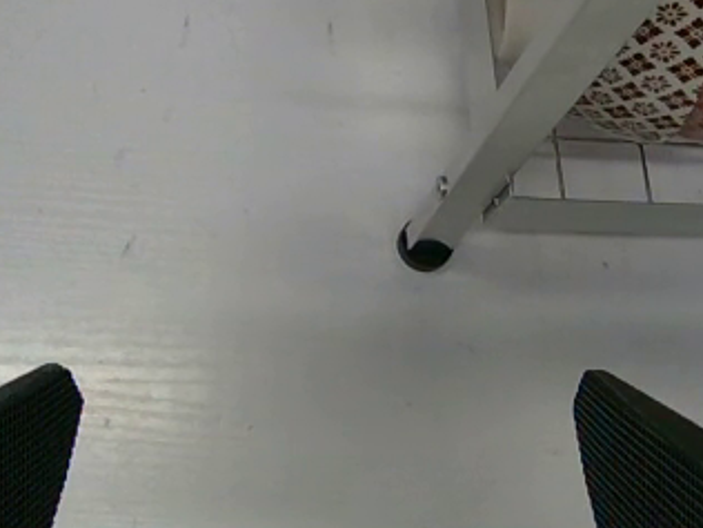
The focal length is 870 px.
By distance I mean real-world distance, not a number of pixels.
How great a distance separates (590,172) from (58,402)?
0.997 ft

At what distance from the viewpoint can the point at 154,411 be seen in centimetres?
33.2

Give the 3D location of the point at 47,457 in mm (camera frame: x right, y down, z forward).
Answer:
(-48, 30, 136)

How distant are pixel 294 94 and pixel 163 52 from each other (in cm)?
5.9

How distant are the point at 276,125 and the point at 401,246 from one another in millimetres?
75

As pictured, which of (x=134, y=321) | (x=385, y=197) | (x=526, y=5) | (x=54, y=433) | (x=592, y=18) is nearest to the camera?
(x=54, y=433)

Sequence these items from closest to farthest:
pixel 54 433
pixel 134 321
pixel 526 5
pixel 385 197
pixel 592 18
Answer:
pixel 54 433 < pixel 592 18 < pixel 526 5 < pixel 134 321 < pixel 385 197

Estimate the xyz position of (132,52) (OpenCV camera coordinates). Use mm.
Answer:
(-94, -91, 376)

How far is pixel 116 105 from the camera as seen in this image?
1.204ft

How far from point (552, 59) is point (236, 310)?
175 mm

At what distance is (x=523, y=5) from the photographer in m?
0.303

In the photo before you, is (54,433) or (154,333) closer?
(54,433)

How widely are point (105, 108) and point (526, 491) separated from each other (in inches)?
9.21

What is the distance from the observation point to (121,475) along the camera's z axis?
0.323 m

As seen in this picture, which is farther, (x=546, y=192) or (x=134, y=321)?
(x=546, y=192)

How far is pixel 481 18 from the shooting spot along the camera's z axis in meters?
0.412

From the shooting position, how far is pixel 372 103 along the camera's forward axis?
0.389 m

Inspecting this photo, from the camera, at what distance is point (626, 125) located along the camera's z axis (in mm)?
310

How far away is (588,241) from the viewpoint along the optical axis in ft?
1.268

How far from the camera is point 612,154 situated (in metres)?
0.399

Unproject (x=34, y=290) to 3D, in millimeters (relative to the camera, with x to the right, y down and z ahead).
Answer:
(-123, 10, 338)

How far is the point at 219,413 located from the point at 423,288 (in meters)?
0.099

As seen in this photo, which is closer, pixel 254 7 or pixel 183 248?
pixel 183 248
